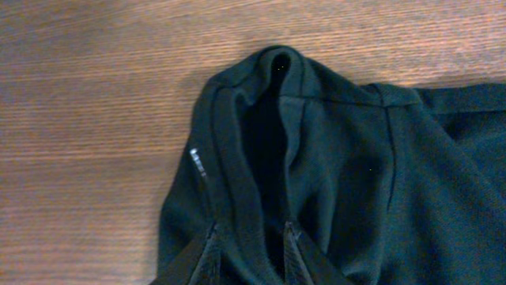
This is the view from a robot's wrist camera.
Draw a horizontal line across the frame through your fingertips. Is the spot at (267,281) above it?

No

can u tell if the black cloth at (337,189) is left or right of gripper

Right

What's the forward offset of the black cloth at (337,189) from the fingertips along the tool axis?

1.6 inches

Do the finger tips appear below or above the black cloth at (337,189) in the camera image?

Below

